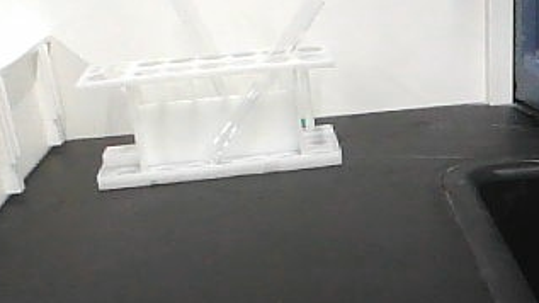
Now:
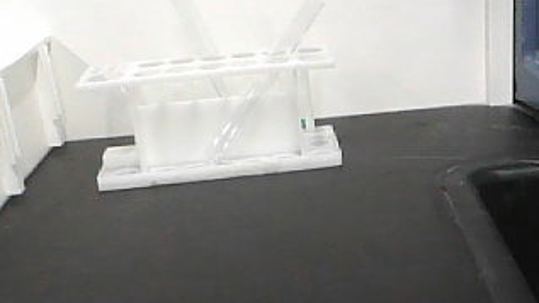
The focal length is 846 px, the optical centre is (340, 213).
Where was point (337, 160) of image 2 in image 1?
[337, 160]
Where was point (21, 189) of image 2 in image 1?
[21, 188]
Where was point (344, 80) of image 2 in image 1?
[344, 80]
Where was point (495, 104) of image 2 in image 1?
[495, 104]
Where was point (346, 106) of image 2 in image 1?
[345, 105]
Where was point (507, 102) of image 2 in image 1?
[507, 102]
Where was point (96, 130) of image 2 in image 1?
[95, 129]
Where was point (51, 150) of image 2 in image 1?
[51, 149]
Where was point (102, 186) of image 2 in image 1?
[102, 185]
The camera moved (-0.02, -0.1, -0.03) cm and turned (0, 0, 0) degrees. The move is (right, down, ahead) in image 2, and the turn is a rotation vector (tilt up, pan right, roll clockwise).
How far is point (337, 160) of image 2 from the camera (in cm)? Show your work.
In image 1: (337, 160)
Lens distortion: small
Corrected for the turn = (337, 160) rotated by (0, 0, 0) degrees = (337, 160)
Disparity in x = 337 - 337 = 0 px, too small to triangulate
Estimated depth: about 75.3 cm
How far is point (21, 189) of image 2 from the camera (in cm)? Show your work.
In image 1: (21, 188)
Lens distortion: small
Corrected for the turn = (21, 188) rotated by (0, 0, 0) degrees = (21, 188)
Disparity in y = 188 - 189 = -1 px, too small to triangulate
Estimated depth: about 74.7 cm
